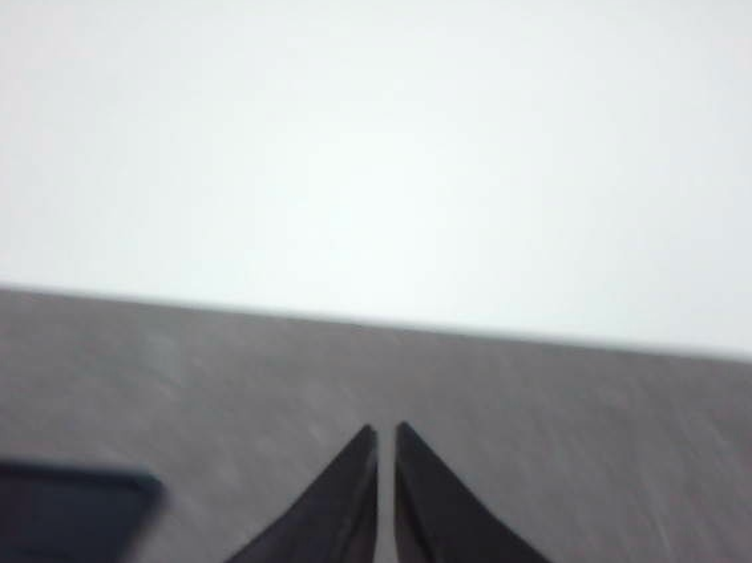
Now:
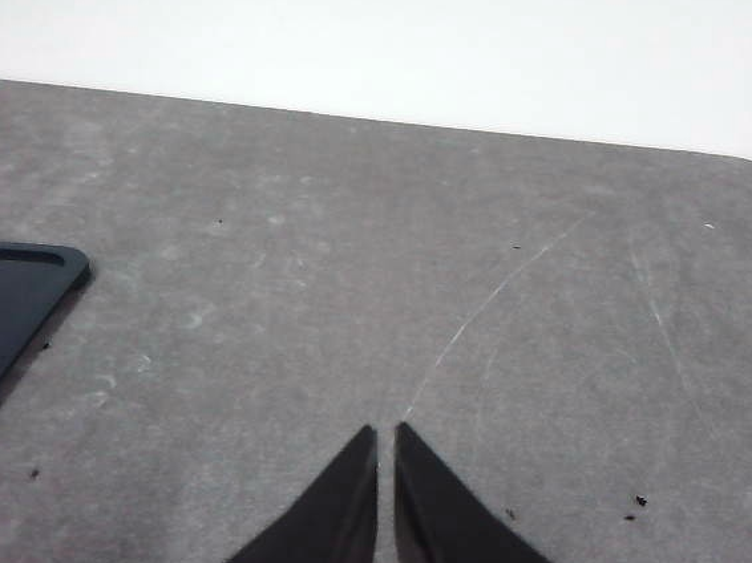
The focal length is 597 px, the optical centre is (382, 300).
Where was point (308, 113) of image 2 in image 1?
[352, 320]
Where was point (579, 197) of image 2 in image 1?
[597, 405]
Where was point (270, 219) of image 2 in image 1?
[315, 436]
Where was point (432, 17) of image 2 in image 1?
[458, 243]
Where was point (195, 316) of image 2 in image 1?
hidden
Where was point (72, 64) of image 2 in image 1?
[155, 282]
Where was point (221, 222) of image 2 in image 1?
[273, 440]
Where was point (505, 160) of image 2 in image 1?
[528, 364]
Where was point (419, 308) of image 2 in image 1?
hidden
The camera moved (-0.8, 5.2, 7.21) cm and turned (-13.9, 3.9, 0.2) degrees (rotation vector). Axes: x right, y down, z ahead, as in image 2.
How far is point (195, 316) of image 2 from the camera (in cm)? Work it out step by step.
In image 1: hidden, so can't triangulate
Depth by eye ≈ 34.5 cm
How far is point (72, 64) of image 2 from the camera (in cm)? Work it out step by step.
In image 1: (155, 282)
Lens distortion: small
With the camera's turn undone = (155, 282) rotated by (13.9, -3.9, -0.2) degrees = (97, 131)
Disparity in y = 131 - 64 = 67 px
Pixels from centre = 131 - 300 = -169 px
Depth = (focal length × move down - pixels from centre × move ahead) / disparity = (597 × 5.2 - (-169) × 7.21) / 67 = (3104.4 - (-1218.49)) / 67 = 4322.89 / 67 = 64.5 cm
